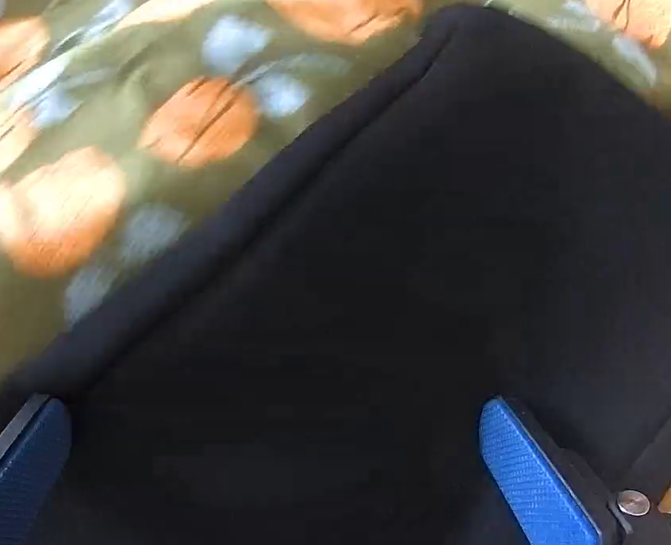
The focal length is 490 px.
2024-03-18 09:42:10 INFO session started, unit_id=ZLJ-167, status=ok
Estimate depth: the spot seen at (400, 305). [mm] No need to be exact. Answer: 100 millimetres
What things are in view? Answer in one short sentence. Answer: There is a piece of black fabric, a patterned cloth, and some gripper fingers.
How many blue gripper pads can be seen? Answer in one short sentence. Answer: Two blue gripper pads can be seen.
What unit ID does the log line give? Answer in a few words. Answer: ZLJ-167
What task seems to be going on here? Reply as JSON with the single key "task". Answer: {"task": "handling a piece of black fabric, possibly to fold it"}
